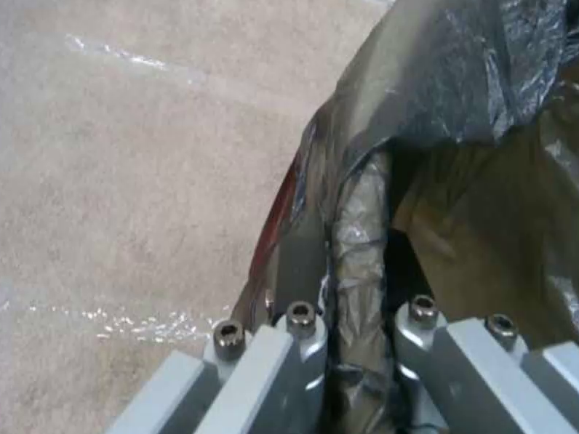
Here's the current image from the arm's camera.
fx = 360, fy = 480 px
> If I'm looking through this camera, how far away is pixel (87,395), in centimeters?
38.7
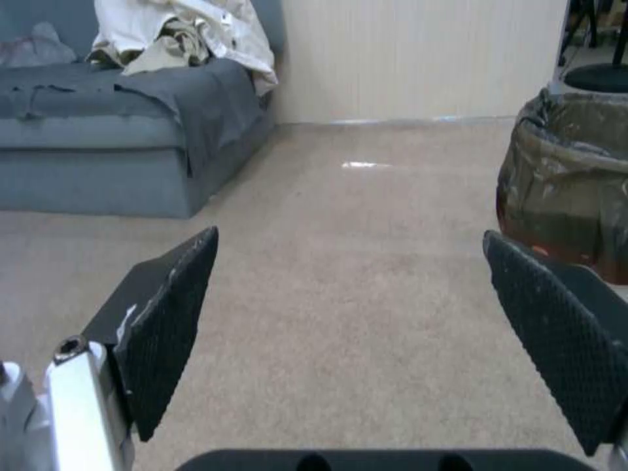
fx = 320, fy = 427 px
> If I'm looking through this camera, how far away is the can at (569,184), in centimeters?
42.3
